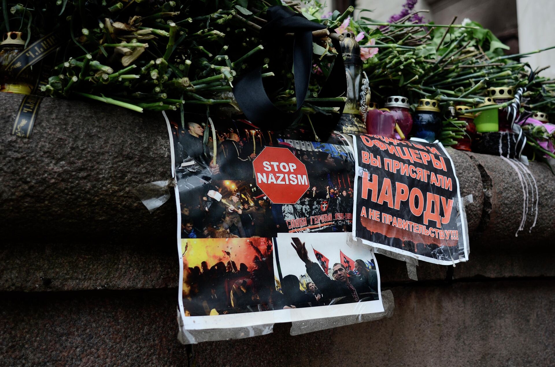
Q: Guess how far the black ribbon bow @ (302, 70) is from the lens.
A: 1.086 metres
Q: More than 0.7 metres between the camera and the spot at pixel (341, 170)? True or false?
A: true
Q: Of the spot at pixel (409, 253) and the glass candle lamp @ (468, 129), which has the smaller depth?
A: the spot at pixel (409, 253)
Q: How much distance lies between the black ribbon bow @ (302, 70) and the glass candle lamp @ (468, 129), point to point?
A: 0.713 metres
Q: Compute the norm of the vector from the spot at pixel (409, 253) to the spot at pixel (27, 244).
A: 0.739 metres
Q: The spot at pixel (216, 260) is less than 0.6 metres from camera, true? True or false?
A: false
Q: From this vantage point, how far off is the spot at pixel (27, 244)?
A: 0.986 metres
